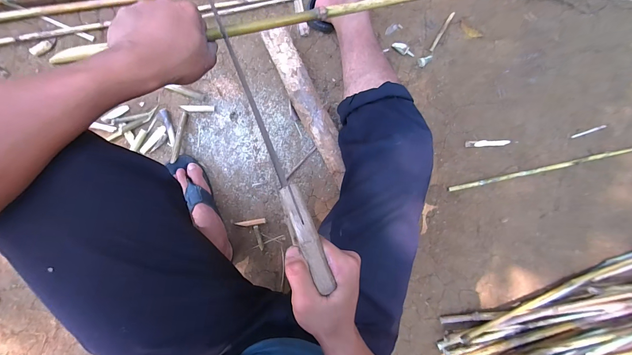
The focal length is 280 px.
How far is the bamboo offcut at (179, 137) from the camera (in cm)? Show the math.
Opposite edges: (185, 111), (173, 163)
Physical size ≈ 12.2 cm
Size in the image = √((185 − 173)² + (163 − 111)²) = 53 px
Distance = focal length × physical size ÷ size in the image = 280 × 12.2 ÷ 53 = 64.5 cm
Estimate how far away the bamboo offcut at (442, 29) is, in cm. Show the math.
Opposite edges: (453, 11), (430, 51)
Physical size ≈ 12.4 cm
Size in the image = √((453 − 430)² + (51 − 11)²) = 46 px
Distance = focal length × physical size ÷ size in the image = 280 × 12.4 ÷ 46 = 75.5 cm
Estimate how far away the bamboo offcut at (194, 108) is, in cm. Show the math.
Opposite edges: (179, 107), (214, 107)
Physical size ≈ 8.2 cm
Size in the image = 214 − 179 = 35 px
Distance = focal length × physical size ÷ size in the image = 280 × 8.2 ÷ 35 = 65.6 cm
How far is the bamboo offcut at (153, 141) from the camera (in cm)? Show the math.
Opposite edges: (165, 126), (140, 153)
Physical size ≈ 8.4 cm
Size in the image = √((165 − 140)² + (153 − 126)²) = 37 px
Distance = focal length × physical size ÷ size in the image = 280 × 8.4 ÷ 37 = 63.6 cm
